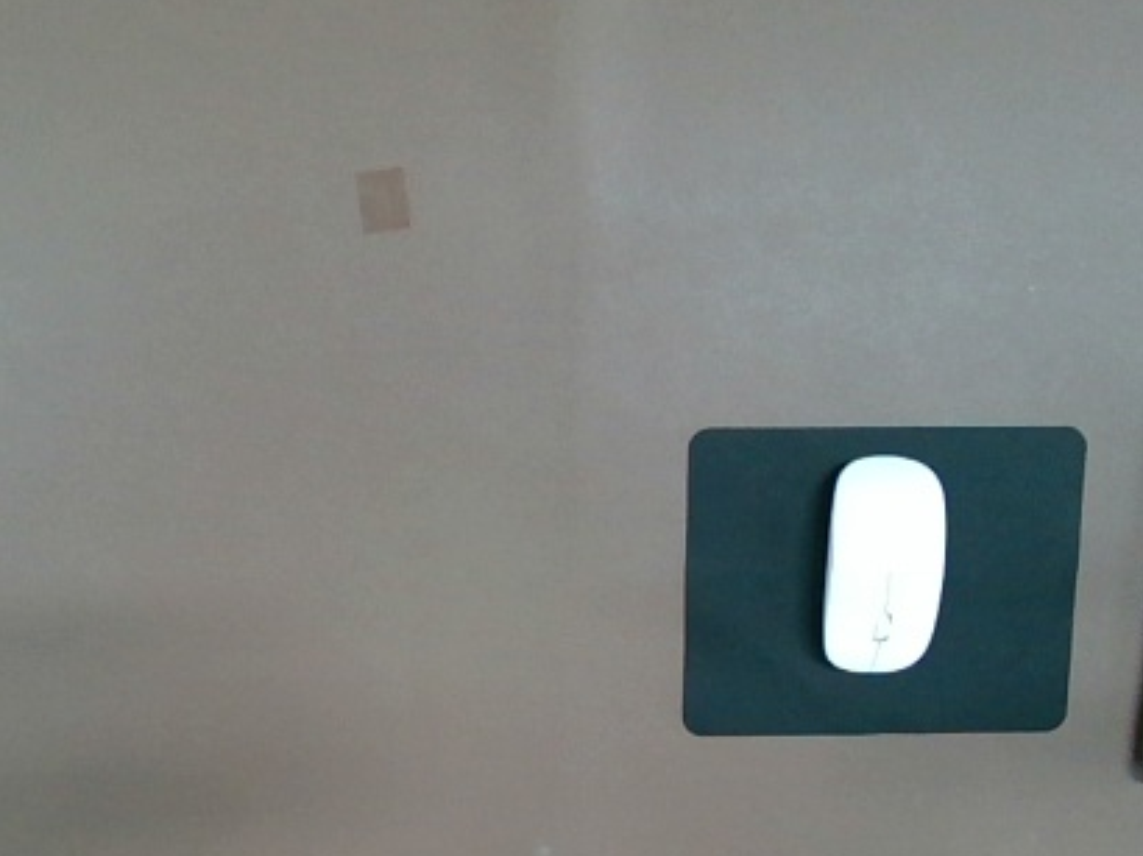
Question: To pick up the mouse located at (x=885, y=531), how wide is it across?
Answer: Around 5.9 cm, I'd say.

